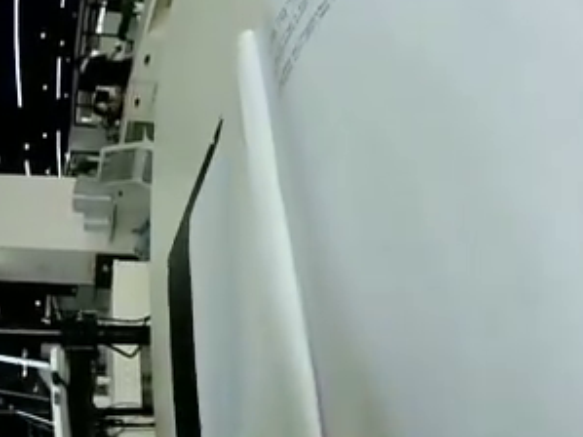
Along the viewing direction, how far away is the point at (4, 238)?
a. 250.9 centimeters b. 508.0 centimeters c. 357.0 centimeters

c.

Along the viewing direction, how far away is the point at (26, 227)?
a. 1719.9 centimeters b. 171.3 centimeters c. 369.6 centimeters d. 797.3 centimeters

c.

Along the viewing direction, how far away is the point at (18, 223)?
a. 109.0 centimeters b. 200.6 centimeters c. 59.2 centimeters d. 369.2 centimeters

d.

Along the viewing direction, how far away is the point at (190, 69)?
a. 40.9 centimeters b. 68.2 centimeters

a.

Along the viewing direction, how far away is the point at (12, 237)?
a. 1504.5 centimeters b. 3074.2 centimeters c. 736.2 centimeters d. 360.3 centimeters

d.

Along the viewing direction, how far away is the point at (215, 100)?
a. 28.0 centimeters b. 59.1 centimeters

a.

